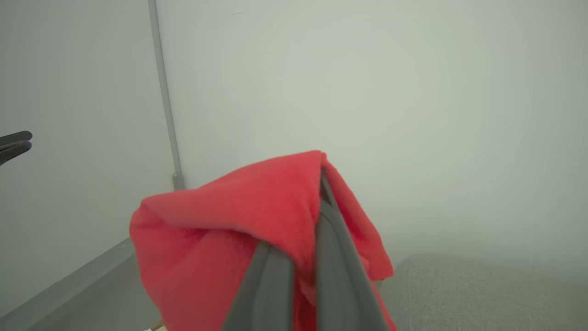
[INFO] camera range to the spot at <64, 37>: 0.642 meters
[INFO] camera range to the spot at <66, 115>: 0.676 meters
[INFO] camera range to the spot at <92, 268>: 0.811 meters
